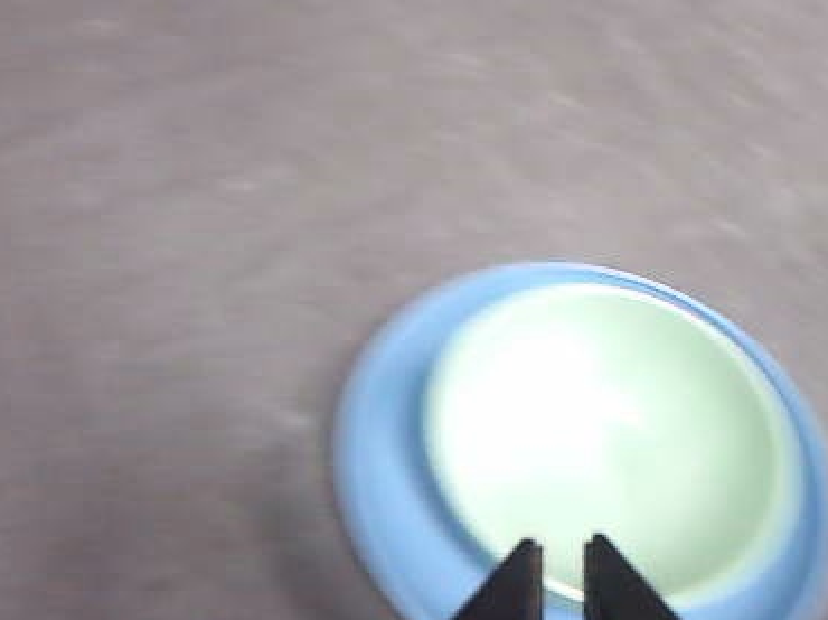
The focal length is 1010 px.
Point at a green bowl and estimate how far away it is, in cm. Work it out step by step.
Pixel: (589, 410)
Opposite edges: (423, 431), (803, 455)
Size in pixels = √((803 - 423)² + (455 - 431)²) = 381 px
Actual size ≈ 16.3 cm
Depth = focal length × actual size / size in pixels = 1010 × 16.3 / 381 = 43.2 cm
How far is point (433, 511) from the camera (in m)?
0.393
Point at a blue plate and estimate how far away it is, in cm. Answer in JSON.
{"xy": [421, 558], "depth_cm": 38.2}
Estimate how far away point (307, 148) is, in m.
0.520
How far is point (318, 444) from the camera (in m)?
0.420
